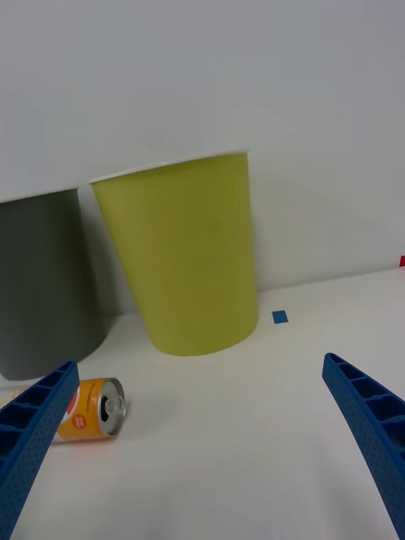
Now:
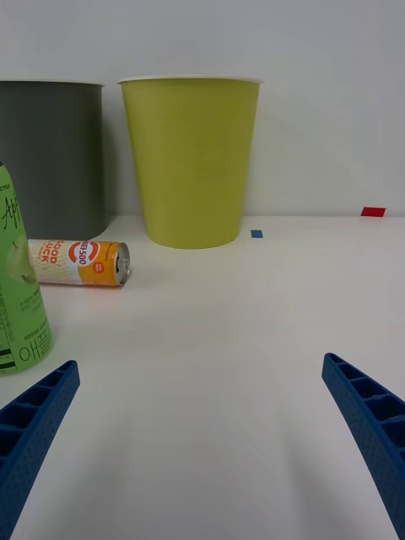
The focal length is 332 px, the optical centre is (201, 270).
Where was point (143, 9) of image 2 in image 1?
[112, 104]
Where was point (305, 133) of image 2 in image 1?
[312, 191]
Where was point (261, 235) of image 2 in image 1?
[284, 318]
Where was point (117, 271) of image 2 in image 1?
[106, 418]
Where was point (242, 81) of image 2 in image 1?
[225, 156]
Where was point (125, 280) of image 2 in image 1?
[120, 424]
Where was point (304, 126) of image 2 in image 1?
[309, 183]
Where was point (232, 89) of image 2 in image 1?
[215, 167]
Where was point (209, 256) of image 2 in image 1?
[225, 363]
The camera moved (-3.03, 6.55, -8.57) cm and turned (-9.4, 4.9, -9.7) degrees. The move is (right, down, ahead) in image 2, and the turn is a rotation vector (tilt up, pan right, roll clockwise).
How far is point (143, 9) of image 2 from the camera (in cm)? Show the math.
In image 1: (112, 104)
Lens distortion: too large to triangulate
Estimated depth ≈ 50.8 cm
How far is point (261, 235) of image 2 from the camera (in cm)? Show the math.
In image 1: (284, 318)
Lens distortion: small
With the camera's turn undone = (284, 318) rotated by (9.4, -4.9, 9.7) degrees = (249, 274)
Parallax in y = 274 − 235 = 39 px
Pixels from centre = 274 − 270 = 4 px
Depth = (focal length × move down − pixels from centre × move ahead) ÷ parallax = (332 × 6.55 − 4 × (-8.57)) ÷ 39 = (2174.6 − (-34.28)) ÷ 39 = 2208.88 ÷ 39 = 56.6 cm
